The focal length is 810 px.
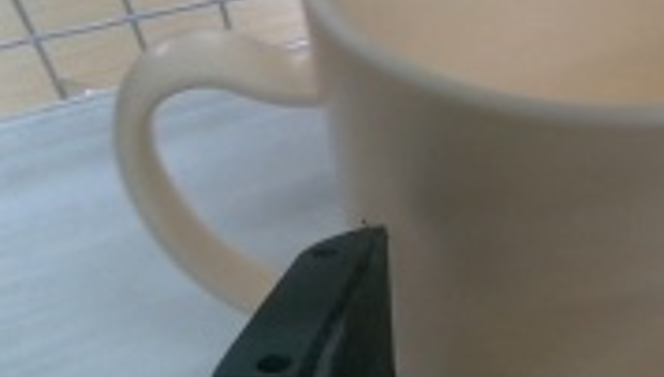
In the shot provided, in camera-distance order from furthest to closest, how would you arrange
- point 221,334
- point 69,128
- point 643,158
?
point 69,128, point 221,334, point 643,158

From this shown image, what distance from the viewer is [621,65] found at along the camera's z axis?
0.172m

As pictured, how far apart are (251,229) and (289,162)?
0.083ft

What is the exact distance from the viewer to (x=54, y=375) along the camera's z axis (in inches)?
7.30

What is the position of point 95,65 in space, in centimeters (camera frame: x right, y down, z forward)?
(-7.5, -4.0, 29.2)

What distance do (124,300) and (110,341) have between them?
12 mm

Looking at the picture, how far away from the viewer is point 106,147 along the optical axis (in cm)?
24.0

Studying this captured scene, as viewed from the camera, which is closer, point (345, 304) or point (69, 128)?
point (345, 304)

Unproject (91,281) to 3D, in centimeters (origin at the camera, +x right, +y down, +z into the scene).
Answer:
(-5.4, 2.2, 20.4)

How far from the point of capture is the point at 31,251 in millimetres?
215

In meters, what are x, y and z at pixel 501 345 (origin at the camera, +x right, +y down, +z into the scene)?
(0.023, 0.021, 0.106)

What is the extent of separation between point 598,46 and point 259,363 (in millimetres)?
126

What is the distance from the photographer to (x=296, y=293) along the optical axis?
0.087 metres

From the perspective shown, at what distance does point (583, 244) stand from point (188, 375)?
11.4 cm

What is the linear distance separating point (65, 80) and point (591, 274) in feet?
0.716

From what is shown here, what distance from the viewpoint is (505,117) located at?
0.260ft

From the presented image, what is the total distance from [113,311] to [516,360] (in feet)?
0.375

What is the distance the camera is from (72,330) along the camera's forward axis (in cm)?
19.3

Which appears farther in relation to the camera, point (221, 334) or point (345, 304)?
point (221, 334)

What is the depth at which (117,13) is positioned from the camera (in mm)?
320

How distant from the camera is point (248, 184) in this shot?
22.0 centimetres

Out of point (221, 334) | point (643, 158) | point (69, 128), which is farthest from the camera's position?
point (69, 128)
